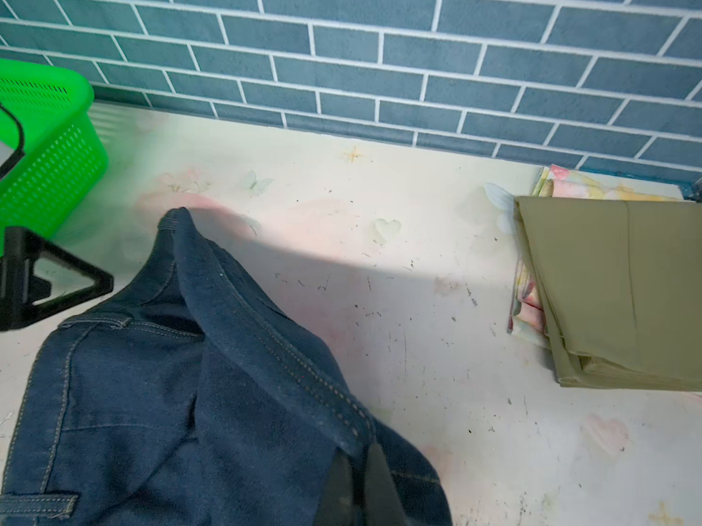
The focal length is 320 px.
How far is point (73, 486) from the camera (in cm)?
23.6
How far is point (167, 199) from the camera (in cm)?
43.6
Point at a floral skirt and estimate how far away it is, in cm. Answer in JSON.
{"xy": [581, 185], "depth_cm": 39.1}
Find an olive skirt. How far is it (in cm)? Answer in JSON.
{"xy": [639, 297], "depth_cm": 31.7}
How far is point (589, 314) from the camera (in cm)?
30.6
